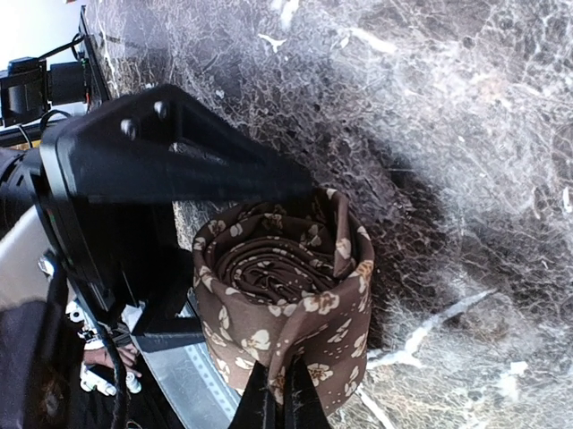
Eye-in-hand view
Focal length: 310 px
[request] Give an estimate of the distance between the point at (150, 55) and the point at (266, 164). Use cm.
[reply] 17.8 cm
[request] Given 10 cm, is the point at (150, 55) nearer the camera than that? (yes/no)
[reply] No
[request] From the camera, how far is the point at (106, 333), in cm?
[reply] 13.8 cm
[request] What is the depth value of the point at (307, 141), in cm?
[reply] 11.8 cm
[request] Range to the point at (99, 68), in cm?
[reply] 33.6 cm
[request] Distance of the point at (330, 190) from the lens, in cm?
[reply] 10.8 cm
[request] How far off is the point at (313, 144) from whoever took this picture, in cm?
[reply] 11.6 cm
